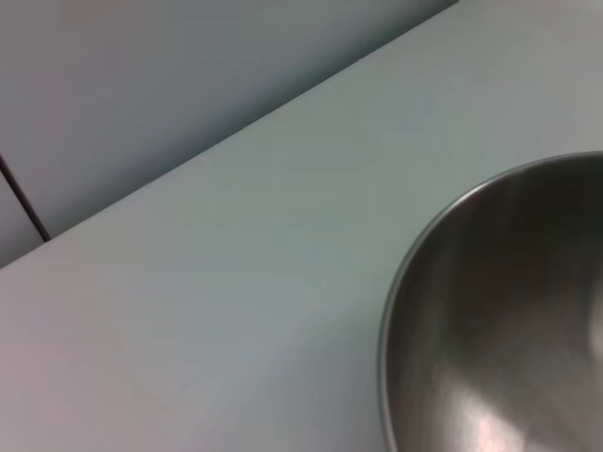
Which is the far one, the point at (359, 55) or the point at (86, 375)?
point at (359, 55)

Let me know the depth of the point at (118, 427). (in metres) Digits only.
0.270

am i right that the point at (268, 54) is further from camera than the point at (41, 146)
Yes

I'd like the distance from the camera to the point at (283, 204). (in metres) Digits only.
0.349

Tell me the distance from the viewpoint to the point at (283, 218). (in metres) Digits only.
0.342

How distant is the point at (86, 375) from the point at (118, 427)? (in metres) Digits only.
0.033

